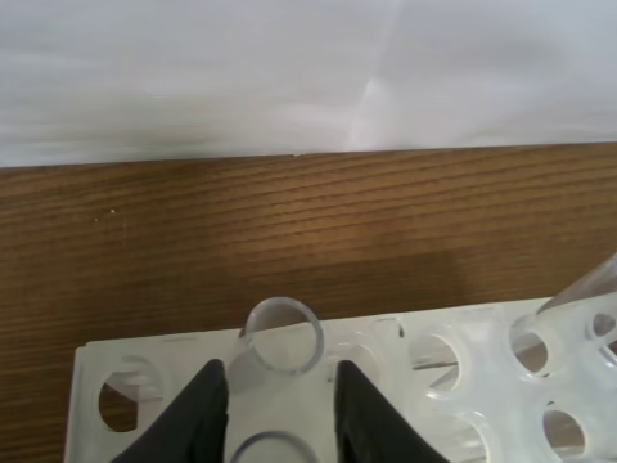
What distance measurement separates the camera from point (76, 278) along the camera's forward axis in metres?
0.215

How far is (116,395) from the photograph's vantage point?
4.45 inches

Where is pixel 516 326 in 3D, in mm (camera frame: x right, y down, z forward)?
(59, 27, 122)

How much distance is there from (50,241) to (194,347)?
6.27 inches

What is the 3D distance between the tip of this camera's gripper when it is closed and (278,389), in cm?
1.7

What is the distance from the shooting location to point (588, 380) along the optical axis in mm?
116

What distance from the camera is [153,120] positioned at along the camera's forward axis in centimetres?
23.6

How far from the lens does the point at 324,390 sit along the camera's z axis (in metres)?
0.115

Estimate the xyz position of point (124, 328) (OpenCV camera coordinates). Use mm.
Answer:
(-94, 50, 206)

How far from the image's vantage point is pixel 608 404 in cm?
11.6

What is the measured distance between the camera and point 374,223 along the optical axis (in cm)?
26.2

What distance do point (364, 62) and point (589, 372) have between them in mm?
178

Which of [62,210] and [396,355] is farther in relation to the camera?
[62,210]

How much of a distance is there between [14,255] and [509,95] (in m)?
0.309

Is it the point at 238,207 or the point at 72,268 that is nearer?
the point at 72,268

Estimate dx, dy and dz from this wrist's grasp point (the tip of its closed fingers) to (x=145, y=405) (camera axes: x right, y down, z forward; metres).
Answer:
(-0.037, 0.011, 0.013)

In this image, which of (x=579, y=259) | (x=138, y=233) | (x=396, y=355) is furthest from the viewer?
(x=579, y=259)

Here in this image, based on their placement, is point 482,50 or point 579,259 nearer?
point 482,50

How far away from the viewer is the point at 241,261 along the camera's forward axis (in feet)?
0.768

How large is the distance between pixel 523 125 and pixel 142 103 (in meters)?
0.252

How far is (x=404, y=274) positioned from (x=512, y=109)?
13.6 cm

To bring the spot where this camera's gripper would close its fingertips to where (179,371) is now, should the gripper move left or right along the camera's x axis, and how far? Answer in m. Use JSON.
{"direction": "left", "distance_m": 0.029}

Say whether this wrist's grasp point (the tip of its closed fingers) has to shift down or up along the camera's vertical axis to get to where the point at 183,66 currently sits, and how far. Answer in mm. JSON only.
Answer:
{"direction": "up", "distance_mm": 121}

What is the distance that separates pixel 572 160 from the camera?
0.315 metres

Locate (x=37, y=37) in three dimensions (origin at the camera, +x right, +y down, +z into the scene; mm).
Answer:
(-125, -89, 182)

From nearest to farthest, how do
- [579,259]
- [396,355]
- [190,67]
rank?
[396,355], [190,67], [579,259]

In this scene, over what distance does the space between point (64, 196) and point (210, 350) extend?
0.180 m
